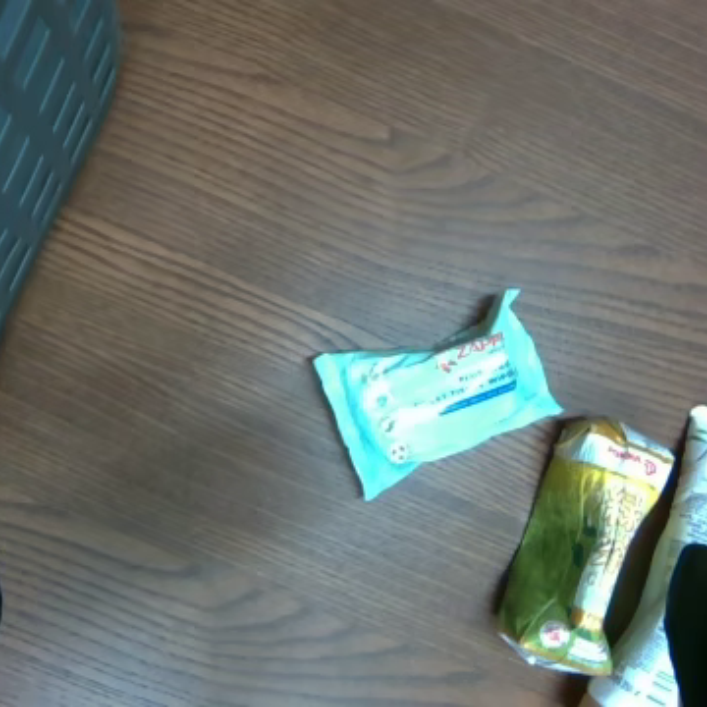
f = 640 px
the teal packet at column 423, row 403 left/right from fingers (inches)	right 2.1
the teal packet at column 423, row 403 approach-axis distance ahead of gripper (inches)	9.1
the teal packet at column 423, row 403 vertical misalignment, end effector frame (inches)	down 4.1
